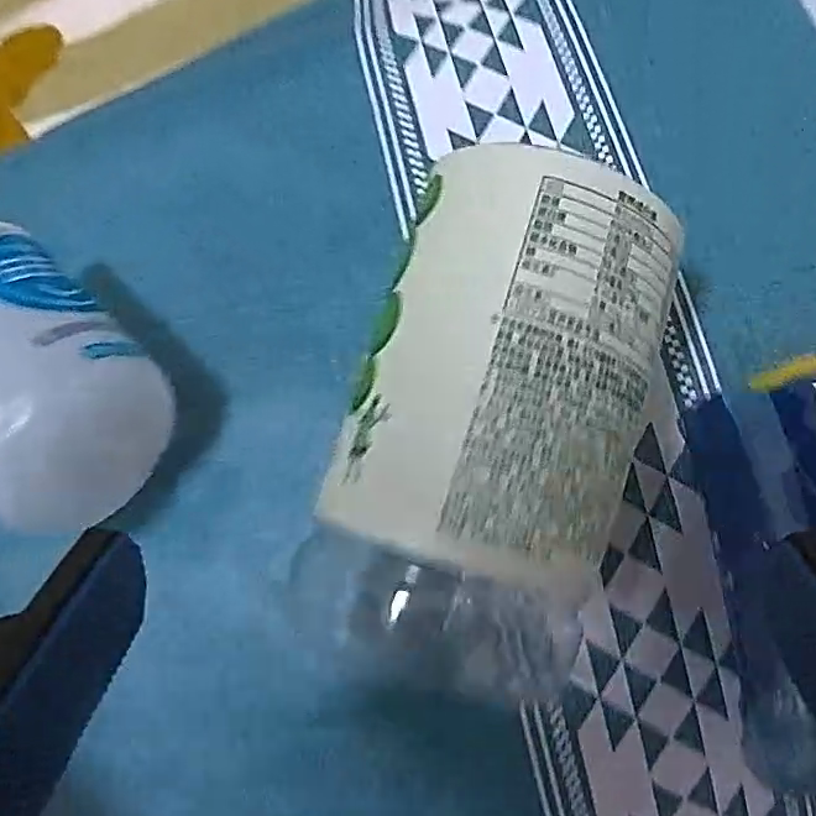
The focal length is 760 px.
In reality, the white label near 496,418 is 5.9 cm wide.
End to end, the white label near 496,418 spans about 8.5 cm.
